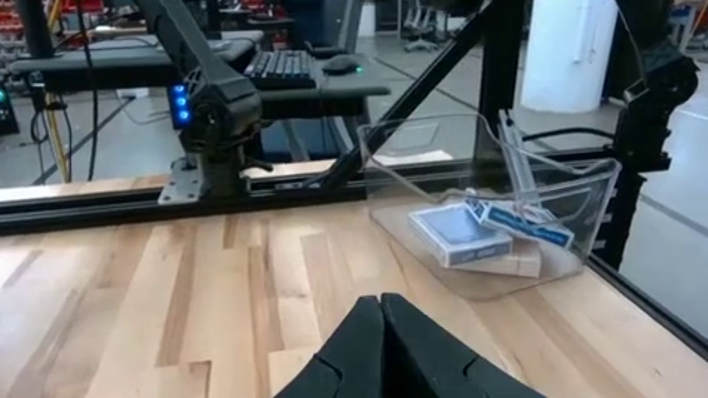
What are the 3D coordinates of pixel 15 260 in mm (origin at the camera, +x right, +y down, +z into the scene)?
(-376, 68, 514)

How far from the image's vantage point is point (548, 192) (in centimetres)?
40.3

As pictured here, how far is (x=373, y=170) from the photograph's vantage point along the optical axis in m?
0.56

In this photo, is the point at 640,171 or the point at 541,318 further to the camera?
the point at 640,171

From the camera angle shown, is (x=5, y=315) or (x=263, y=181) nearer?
(x=5, y=315)

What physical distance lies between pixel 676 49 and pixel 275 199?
0.56 metres

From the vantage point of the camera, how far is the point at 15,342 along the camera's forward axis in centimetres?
38.5

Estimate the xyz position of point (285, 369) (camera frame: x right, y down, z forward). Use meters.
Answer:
(-0.051, 0.128, 0.353)

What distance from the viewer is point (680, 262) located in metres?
2.03

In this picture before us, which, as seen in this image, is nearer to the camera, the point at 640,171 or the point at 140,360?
the point at 140,360

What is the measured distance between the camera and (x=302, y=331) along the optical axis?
39.5 cm

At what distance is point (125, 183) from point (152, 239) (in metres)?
0.19

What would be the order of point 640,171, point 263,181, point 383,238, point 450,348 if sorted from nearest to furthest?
point 450,348 < point 383,238 < point 263,181 < point 640,171

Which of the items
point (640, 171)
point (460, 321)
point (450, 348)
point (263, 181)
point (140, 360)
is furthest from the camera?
point (640, 171)

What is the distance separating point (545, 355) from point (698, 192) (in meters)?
2.92

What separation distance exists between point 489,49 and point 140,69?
732 millimetres

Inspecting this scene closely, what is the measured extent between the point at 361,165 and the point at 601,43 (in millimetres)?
3777

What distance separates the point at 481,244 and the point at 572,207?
0.272ft

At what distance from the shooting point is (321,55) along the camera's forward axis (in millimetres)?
1419

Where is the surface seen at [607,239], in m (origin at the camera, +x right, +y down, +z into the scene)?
(0.386, 0.063, 0.739)

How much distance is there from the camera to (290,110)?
3.411 ft

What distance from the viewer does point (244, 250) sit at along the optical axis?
0.53m

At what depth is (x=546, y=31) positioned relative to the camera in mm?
3753
